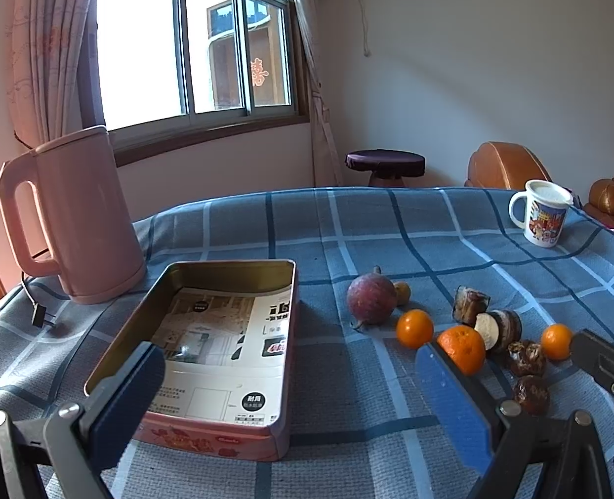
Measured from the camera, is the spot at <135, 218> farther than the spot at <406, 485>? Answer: Yes
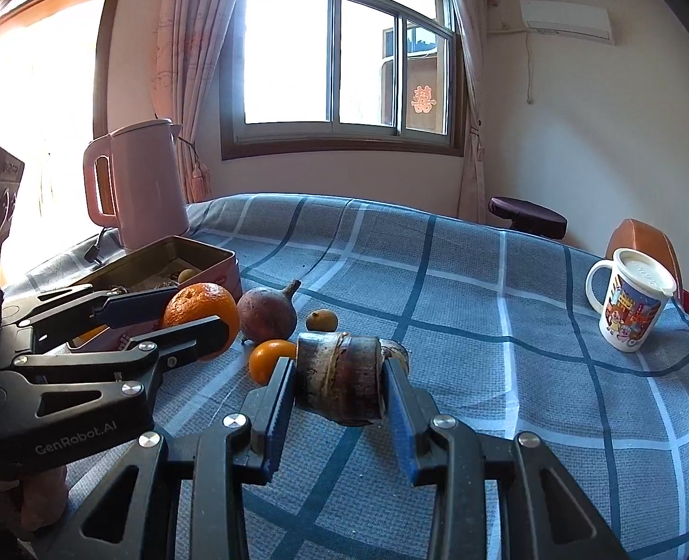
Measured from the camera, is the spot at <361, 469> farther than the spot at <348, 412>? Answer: Yes
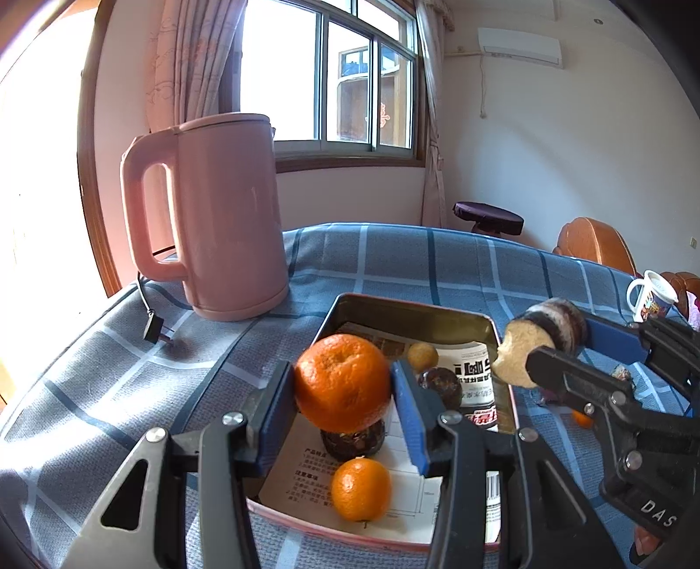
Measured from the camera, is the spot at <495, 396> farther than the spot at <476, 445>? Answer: Yes
